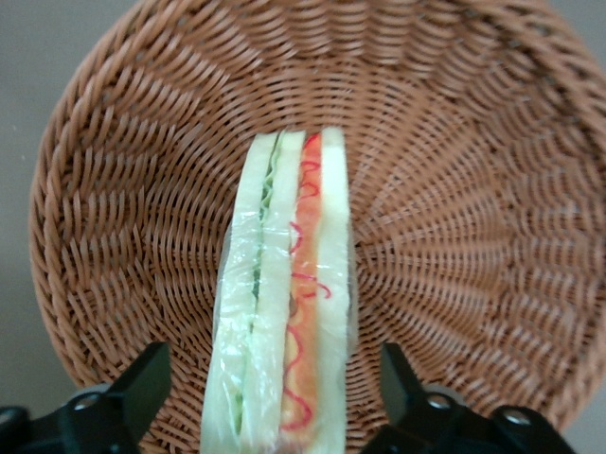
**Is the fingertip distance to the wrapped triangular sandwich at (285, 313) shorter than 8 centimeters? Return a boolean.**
true

